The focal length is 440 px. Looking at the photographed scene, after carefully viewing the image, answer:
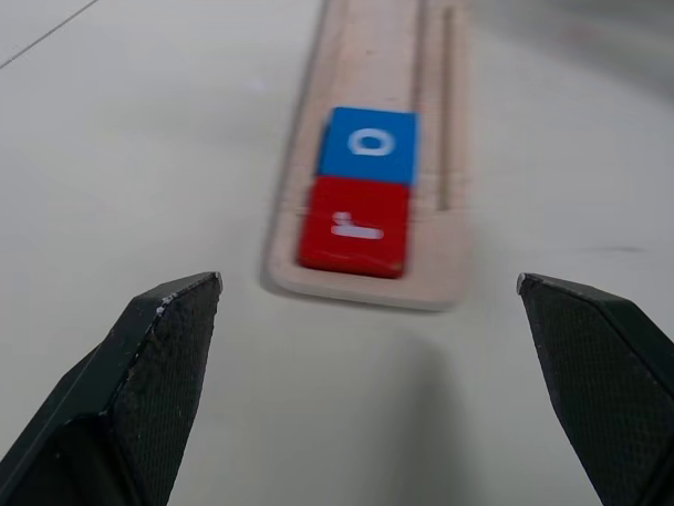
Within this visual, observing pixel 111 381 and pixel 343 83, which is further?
pixel 343 83

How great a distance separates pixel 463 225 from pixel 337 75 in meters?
0.078

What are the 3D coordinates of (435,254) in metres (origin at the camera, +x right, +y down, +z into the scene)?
(0.029, 0.000, 0.128)

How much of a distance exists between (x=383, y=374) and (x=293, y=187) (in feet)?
0.209

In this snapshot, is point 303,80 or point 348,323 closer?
point 348,323

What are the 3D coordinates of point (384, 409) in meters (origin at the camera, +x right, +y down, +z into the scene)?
(0.012, 0.039, 0.108)

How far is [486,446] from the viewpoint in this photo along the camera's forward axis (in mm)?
103

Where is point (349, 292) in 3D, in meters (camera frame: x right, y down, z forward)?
(0.003, 0.011, 0.122)

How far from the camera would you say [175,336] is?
0.240 feet

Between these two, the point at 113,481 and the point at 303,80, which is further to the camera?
the point at 303,80

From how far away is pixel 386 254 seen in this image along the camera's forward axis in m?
0.126

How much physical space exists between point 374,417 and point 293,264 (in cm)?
4.8

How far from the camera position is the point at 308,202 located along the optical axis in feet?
0.447

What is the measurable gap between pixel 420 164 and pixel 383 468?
0.091 meters

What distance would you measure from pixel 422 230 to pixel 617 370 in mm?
70

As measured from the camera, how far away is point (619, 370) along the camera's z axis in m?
0.067

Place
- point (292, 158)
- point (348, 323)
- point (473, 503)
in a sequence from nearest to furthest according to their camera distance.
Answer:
point (473, 503) → point (348, 323) → point (292, 158)

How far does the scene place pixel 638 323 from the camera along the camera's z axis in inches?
2.72

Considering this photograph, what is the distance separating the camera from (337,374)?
0.112 meters

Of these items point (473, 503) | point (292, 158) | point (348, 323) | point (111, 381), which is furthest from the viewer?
point (292, 158)

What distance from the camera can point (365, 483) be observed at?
9.9 centimetres

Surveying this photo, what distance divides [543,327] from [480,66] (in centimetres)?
11.6

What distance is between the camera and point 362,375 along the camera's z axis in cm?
11.2
